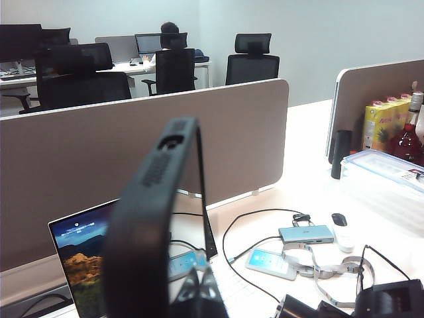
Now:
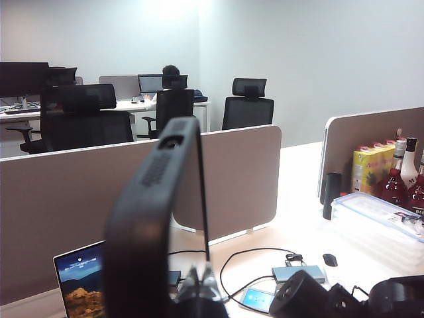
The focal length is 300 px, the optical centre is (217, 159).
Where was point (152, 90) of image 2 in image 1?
[150, 51]
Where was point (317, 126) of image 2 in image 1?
[325, 84]
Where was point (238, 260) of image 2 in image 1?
[243, 221]
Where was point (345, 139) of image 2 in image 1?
[357, 93]
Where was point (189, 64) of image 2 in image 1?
[189, 22]
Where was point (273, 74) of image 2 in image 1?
[279, 30]
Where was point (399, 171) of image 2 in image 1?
[413, 127]
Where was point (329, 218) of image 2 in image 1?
[338, 178]
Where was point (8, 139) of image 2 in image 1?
[8, 106]
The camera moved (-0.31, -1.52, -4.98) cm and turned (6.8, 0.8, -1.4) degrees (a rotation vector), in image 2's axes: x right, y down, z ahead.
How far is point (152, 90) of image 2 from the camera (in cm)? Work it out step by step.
Match in image 1: (150, 51)
Lens distortion: small
Without the rotation = (150, 51) rotated by (-6.8, -0.8, 1.4) degrees = (150, 88)
Parallax in x = 150 - 152 = -2 px, too small to triangulate
Depth ≈ 441.3 cm
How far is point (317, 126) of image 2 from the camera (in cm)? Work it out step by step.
Match in image 1: (325, 84)
Lens distortion: small
Without the rotation = (325, 84) rotated by (-6.8, -0.8, 1.4) degrees = (319, 124)
Parallax in x = 319 - 317 = 2 px, too small to triangulate
Depth ≈ 303.6 cm
